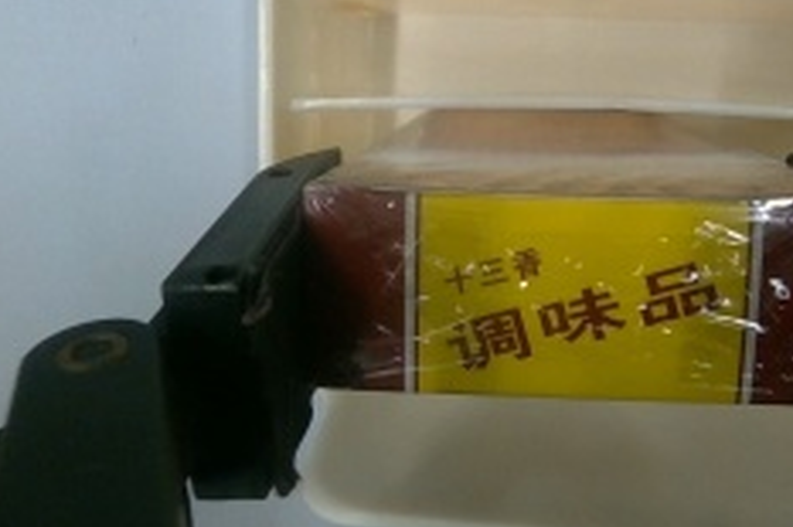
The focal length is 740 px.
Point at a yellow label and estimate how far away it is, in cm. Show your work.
Pixel: (580, 297)
Opposite edges: (410, 291), (746, 303)
Span in pixels = sqrt((746 - 410)^2 + (303 - 291)^2) = 336 px
Physical span: about 3.1 cm
Distance from the camera = focal length * physical span / span in pixels = 740 * 3.1 / 336 = 6.8 cm
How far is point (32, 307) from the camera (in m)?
0.223
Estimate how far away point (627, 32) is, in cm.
19.2
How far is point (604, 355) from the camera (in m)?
0.068
